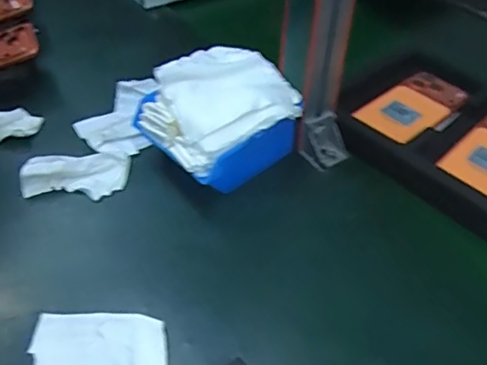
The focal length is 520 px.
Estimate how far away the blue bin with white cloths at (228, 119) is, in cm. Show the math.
Opposite edges: (162, 64), (277, 161)
Real size ≈ 15.4 cm
Apparent size = √((277 - 162)² + (161 - 64)²) = 150 px
Distance = focal length × real size / apparent size = 520 × 15.4 / 150 = 53.4 cm
